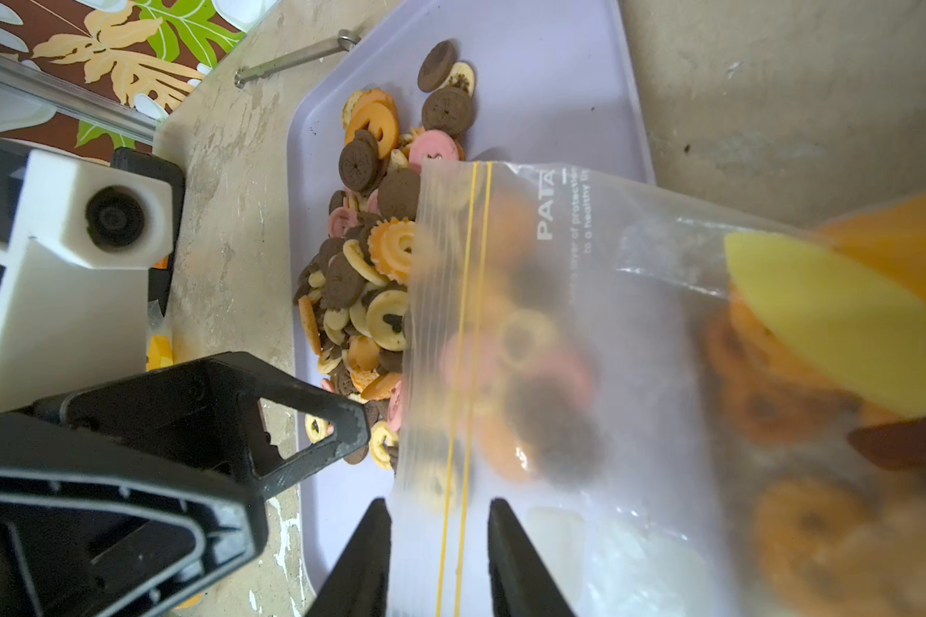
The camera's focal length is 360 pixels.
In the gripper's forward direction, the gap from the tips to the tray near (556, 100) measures 5.8 in.
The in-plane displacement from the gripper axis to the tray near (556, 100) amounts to 2.4 in right and 3.9 in up.
